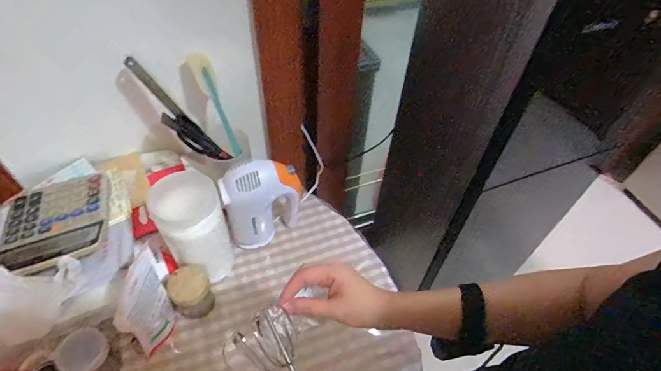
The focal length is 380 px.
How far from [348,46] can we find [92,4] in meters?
0.596

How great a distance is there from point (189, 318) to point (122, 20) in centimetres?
52.7

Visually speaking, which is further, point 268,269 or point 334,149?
point 334,149

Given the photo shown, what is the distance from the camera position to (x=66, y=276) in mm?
565

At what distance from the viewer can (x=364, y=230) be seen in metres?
1.441

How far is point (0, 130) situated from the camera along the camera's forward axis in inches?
26.16

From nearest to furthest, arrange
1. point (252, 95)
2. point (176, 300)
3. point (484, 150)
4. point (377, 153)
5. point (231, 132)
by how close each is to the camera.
point (176, 300) < point (231, 132) < point (252, 95) < point (484, 150) < point (377, 153)

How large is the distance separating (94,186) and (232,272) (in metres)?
0.285

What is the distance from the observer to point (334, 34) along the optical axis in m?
0.995

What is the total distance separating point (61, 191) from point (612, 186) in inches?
54.71

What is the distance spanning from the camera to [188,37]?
0.725 m

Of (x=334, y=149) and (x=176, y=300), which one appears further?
(x=334, y=149)

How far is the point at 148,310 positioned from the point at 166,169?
327 mm

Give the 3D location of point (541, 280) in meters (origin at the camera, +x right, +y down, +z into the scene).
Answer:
(0.222, 0.101, 0.395)

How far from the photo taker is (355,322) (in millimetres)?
404

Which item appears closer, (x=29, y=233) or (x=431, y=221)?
(x=29, y=233)

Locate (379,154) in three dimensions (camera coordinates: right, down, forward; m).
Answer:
(0.162, -0.103, 1.238)

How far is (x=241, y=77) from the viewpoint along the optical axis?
2.634 feet

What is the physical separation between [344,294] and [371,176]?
3.004ft

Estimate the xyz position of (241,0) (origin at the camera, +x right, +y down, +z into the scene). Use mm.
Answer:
(-159, -332, 680)

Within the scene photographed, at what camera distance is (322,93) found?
1.184 m

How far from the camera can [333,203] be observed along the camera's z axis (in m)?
1.405

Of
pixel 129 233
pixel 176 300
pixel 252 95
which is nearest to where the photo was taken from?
pixel 176 300
